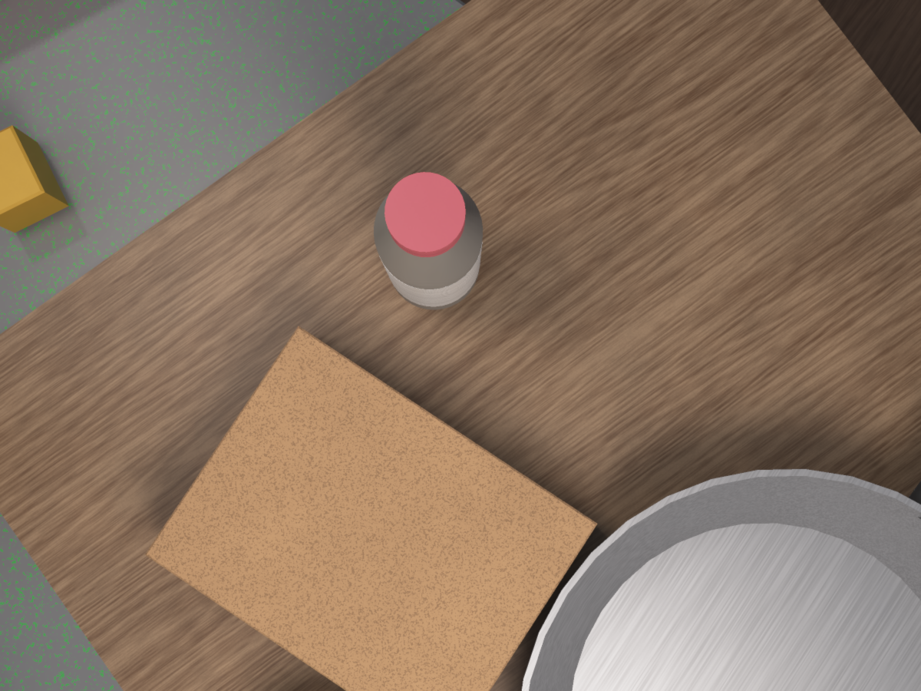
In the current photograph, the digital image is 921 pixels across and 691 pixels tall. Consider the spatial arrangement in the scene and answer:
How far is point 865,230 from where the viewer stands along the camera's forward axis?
563 millimetres

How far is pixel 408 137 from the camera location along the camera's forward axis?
566 millimetres

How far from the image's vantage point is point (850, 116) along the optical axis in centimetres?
56.7

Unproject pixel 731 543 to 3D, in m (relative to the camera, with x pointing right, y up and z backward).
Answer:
(0.129, -0.094, -0.547)

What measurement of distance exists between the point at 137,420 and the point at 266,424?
0.269ft

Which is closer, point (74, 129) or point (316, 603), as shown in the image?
point (316, 603)

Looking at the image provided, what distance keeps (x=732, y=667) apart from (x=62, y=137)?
41.2 cm

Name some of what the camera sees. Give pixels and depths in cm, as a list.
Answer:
- bottle (430,240): 42.7 cm

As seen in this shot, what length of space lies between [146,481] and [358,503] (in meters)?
0.115

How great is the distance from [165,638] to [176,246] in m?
0.188

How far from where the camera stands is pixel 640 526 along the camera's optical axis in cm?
51.2

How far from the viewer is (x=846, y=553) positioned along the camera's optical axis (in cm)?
54.7

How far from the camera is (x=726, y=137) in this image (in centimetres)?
56.6

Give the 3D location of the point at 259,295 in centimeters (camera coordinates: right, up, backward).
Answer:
(-9.8, 2.4, -56.1)

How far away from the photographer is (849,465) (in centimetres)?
55.4

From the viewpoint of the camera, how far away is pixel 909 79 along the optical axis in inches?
50.93
